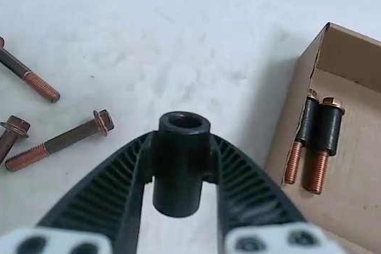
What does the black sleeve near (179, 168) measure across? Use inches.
Probably around 0.8 inches.
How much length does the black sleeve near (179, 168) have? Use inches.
Best guess, 1.6 inches.
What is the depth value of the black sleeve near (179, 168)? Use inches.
Roughly 4.7 inches.
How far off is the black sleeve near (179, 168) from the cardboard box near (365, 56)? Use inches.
Somewhere around 8.6 inches.
